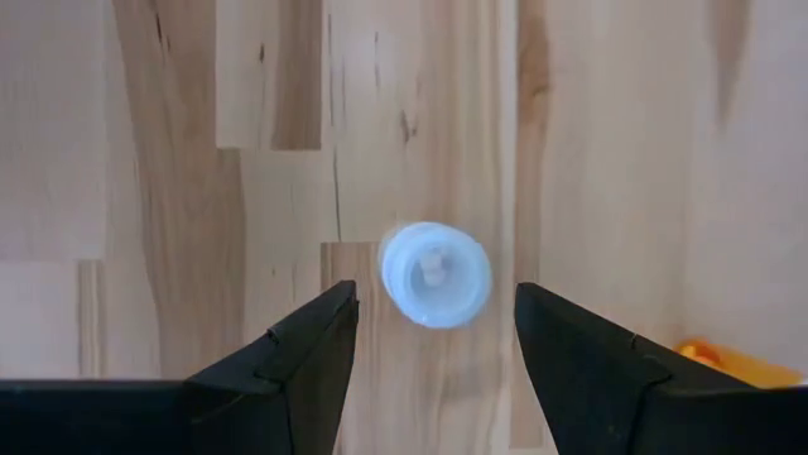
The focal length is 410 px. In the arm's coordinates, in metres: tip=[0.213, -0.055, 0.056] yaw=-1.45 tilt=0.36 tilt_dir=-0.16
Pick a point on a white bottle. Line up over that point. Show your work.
White bottle: pixel (433, 259)
Going straight down, the gripper lands at: (413, 273)
Gap right in the picture ≈ 0.010 m
Gap up in the picture ≈ 0.006 m
Picture right, in the arm's axes = (cos(yaw), sin(yaw)) = (cos(-1.45), sin(-1.45)) = (0.121, -0.993)
Picture up, in the arm's axes = (-sin(yaw), cos(yaw)) = (0.993, 0.121)
Move = gap right · picture right + gap up · picture up = 0.010 · (0.121, -0.993) + 0.006 · (0.993, 0.121) = (0.007, -0.009) m
New position = tip + move = (0.213, -0.055) + (0.007, -0.009) = (0.220, -0.064) m
Length of the move = √(0.007² + (-0.009)²) = 0.011 m
Lined up to begin with (within 0.02 m)? 0.011 < 0.02, so yes
